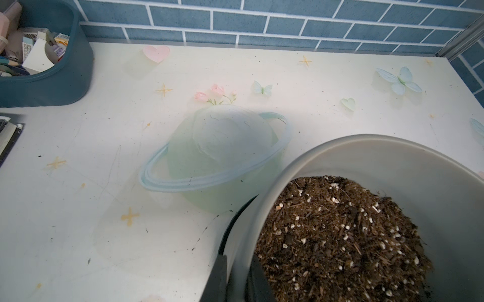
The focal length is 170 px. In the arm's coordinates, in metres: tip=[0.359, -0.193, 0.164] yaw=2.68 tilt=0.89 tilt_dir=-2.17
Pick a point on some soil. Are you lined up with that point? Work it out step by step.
Soil: at (338, 249)
Going straight down, the gripper lands at: (218, 247)
Offset right in the image ~ 0.098 m
Offset up in the image ~ 0.002 m
Image right, in the arm's axes = (cos(yaw), sin(yaw)) = (cos(2.68), sin(2.68)) = (-0.895, 0.445)
Image up, in the arm's axes = (-sin(yaw), cos(yaw)) = (-0.445, -0.895)
Move = offset right * image right + offset up * image up = 0.098 * (-0.895, 0.445) + 0.002 * (-0.445, -0.895) = (-0.089, 0.042) m
New position = tip + move = (0.359, -0.193) + (-0.089, 0.042) = (0.270, -0.151) m
Length of the move = sqrt((-0.089)**2 + 0.042**2) = 0.098 m
Lined up (within 0.02 m)? 0.098 >= 0.02, so no
